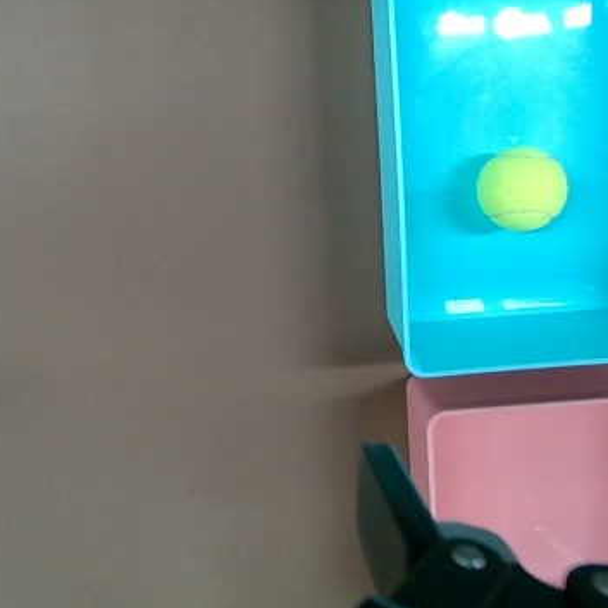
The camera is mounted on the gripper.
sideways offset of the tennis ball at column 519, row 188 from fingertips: Right by 10 inches.
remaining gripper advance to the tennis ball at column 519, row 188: 14 inches.
